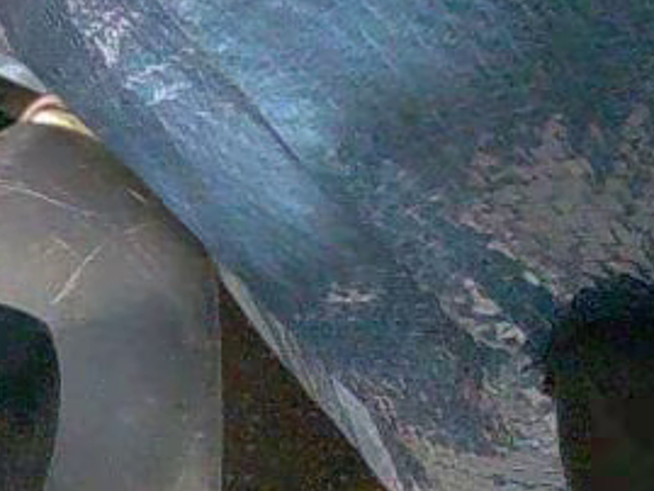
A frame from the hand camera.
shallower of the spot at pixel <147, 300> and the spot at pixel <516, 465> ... The spot at pixel <516, 465>.
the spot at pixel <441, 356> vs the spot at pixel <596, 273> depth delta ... 1.0 inches.
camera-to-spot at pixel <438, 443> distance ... 5.7 inches.
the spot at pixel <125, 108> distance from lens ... 5.3 inches.
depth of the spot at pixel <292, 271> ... 5.3 inches.
